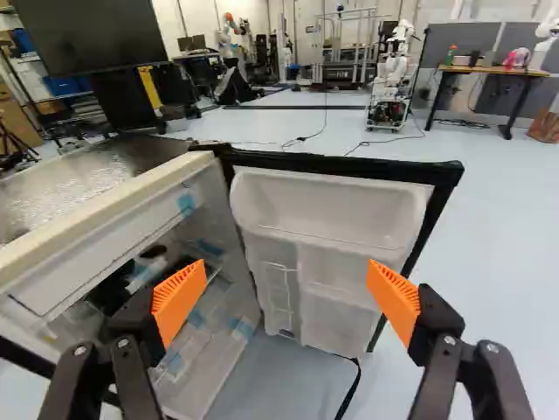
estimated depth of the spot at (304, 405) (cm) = 72
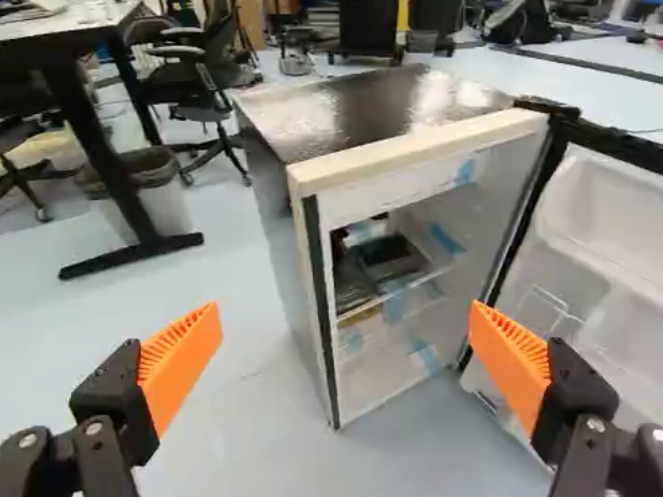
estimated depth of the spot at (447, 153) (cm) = 44
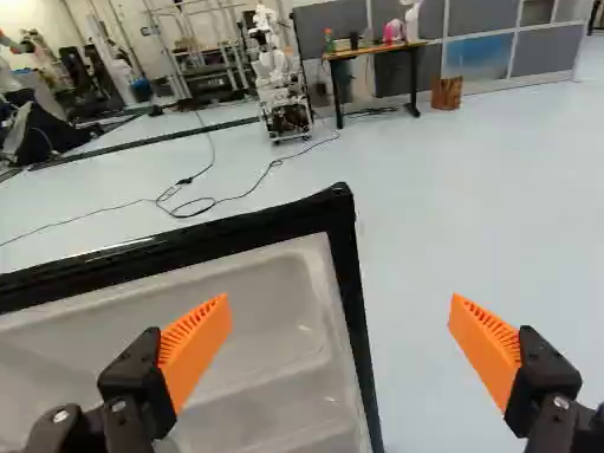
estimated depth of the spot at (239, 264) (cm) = 29
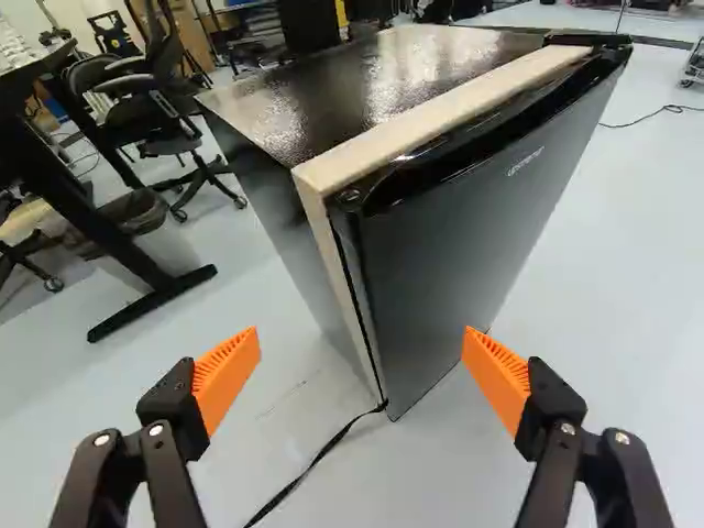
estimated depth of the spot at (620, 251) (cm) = 108
